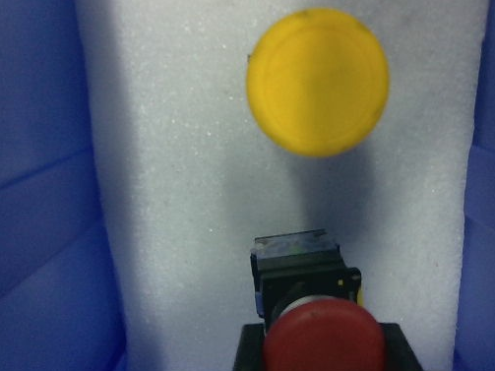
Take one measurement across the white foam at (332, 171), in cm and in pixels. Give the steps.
Physical span ≈ 16.4 cm
Edges: (97, 171), (464, 171)
Span in pixels = 464 - 97 = 367 px
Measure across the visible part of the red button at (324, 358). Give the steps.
Physical span ≈ 3.6 cm
Edges: (265, 368), (384, 350)
Span in pixels = √((384 - 265)² + (368 - 350)²) = 120 px
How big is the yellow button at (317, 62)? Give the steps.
Physical span ≈ 3.8 cm
Edges: (317, 9), (317, 155)
Span in pixels = 155 - 9 = 146 px
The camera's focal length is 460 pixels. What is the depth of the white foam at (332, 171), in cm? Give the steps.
Depth = focal length × physical span / span in pixels = 460 × 16.4 / 367 = 20.6 cm
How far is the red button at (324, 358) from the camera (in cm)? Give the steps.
Depth = focal length × physical span / span in pixels = 460 × 3.6 / 120 = 13.8 cm
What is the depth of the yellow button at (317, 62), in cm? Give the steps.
Depth = focal length × physical span / span in pixels = 460 × 3.8 / 146 = 12.0 cm
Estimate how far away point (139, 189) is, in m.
0.20
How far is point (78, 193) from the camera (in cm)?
18.5
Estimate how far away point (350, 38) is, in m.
0.12
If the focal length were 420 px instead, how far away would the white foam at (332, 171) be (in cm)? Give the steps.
Depth = focal length × physical span / span in pixels = 420 × 16.4 / 367 = 18.8 cm
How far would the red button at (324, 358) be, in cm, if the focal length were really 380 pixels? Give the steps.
Depth = focal length × physical span / span in pixels = 380 × 3.6 / 120 = 11.4 cm
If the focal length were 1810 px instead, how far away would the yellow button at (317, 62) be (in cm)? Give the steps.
Depth = focal length × physical span / span in pixels = 1810 × 3.8 / 146 = 47.1 cm
